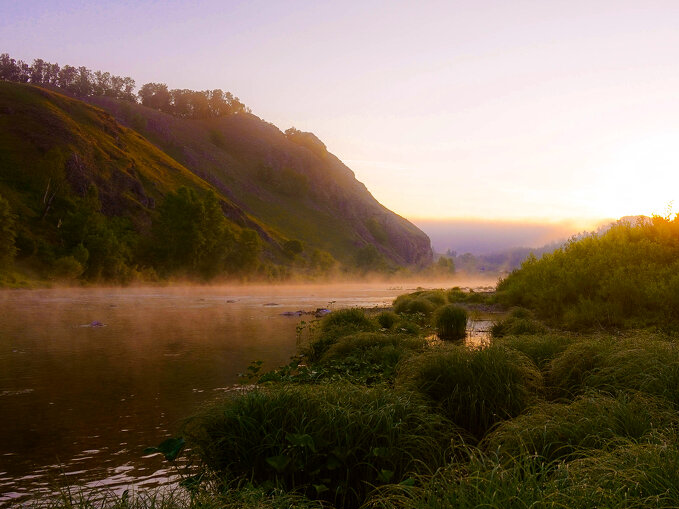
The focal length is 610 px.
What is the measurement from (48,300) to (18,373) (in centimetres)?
3642

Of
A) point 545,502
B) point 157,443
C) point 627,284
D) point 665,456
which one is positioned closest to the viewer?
point 545,502

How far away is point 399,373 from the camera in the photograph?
12987 mm

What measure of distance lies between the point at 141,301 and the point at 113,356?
33876 mm

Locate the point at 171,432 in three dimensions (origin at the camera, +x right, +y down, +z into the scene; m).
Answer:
(-3.20, 3.49, 12.79)

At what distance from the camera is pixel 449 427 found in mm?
9743

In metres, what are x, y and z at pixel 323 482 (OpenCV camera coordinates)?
(-0.17, 3.06, 8.40)

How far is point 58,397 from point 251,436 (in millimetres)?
9418

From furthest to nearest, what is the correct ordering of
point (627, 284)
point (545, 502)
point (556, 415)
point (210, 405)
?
point (627, 284) > point (210, 405) > point (556, 415) > point (545, 502)

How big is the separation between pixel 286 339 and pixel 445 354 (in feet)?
57.0

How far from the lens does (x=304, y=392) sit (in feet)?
31.9

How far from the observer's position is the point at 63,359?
891 inches

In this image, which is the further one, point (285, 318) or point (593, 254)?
point (285, 318)

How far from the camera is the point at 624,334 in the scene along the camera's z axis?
56.3 feet

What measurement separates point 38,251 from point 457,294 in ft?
165

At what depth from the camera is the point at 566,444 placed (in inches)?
281

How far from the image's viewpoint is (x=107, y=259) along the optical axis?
265 ft

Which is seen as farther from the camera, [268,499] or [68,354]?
[68,354]

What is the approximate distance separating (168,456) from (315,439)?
1.90m

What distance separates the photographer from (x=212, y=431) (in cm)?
931

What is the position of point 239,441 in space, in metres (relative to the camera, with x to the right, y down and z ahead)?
(-1.35, 2.63, 9.01)

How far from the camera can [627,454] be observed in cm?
609

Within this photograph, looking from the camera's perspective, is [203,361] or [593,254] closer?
[203,361]
